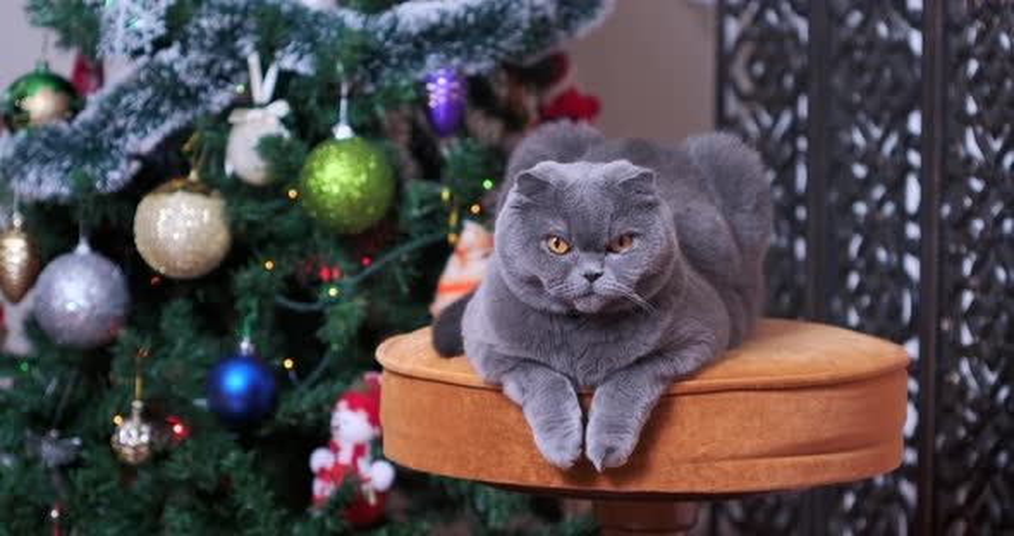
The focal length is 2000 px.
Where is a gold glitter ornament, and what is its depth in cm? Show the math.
Position in the image: (183, 229)
Edges: (171, 181), (195, 277)
Size in pixels = √((195 − 171)² + (277 − 181)²) = 99 px
Actual size ≈ 8.3 cm
Depth = focal length × actual size ÷ size in pixels = 2000 × 8.3 ÷ 99 = 167.7 cm
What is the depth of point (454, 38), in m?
1.696
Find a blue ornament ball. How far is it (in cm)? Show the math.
Position in the image: (241, 389)
Edges: (232, 356), (251, 423)
Size in pixels = √((251 − 232)² + (423 − 356)²) = 70 px
Actual size ≈ 5.9 cm
Depth = focal length × actual size ÷ size in pixels = 2000 × 5.9 ÷ 70 = 168.6 cm
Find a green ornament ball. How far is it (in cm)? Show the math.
Position in the image: (346, 184)
Edges: (303, 165), (389, 203)
Size in pixels = √((389 − 303)² + (203 − 165)²) = 94 px
Actual size ≈ 7.8 cm
Depth = focal length × actual size ÷ size in pixels = 2000 × 7.8 ÷ 94 = 166.0 cm
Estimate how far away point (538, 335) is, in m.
1.327
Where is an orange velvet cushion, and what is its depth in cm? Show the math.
Position in the image: (691, 423)
Edges: (387, 428), (903, 413)
Size in pixels = √((903 − 387)² + (428 − 413)²) = 516 px
Actual size ≈ 34.7 cm
Depth = focal length × actual size ÷ size in pixels = 2000 × 34.7 ÷ 516 = 134.5 cm
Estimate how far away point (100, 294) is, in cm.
170.3
